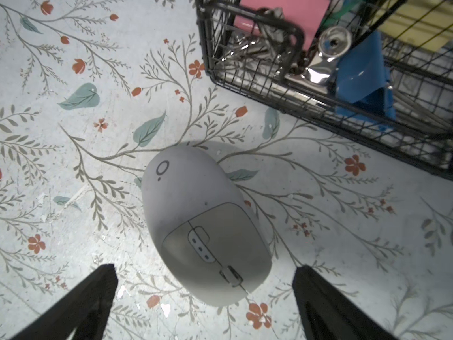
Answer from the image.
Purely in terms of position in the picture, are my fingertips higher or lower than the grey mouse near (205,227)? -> Lower.
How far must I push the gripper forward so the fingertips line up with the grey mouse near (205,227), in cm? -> Approximately 1.9 cm.
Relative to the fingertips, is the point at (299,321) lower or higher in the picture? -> Lower.
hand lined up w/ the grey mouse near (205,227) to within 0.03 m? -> Yes
